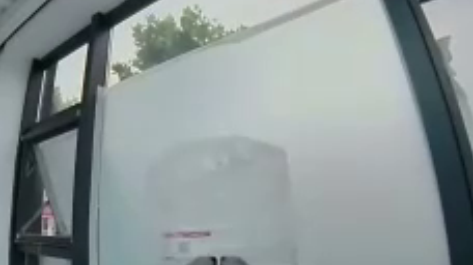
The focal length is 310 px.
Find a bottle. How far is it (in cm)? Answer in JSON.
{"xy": [218, 181], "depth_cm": 49.6}
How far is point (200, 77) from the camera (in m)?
1.445
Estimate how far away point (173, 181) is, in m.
0.521
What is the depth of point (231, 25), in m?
1.446
